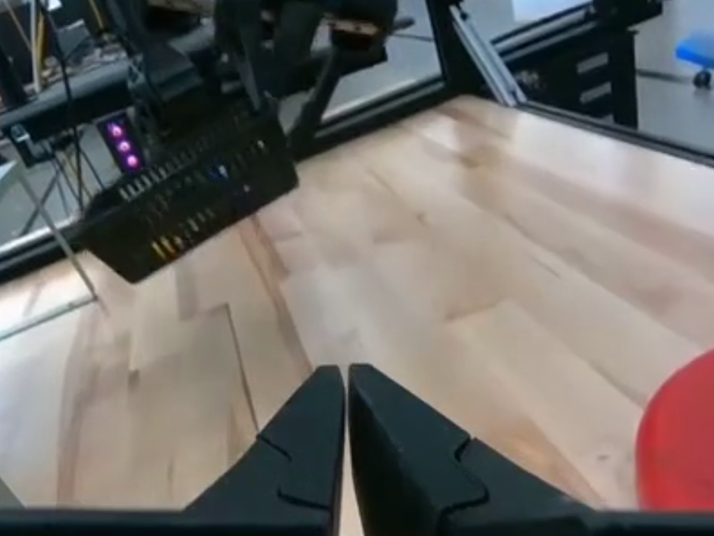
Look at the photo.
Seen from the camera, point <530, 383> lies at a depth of 0.31 m.
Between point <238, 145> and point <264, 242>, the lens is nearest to point <238, 145>.
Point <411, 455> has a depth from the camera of 0.07 m.
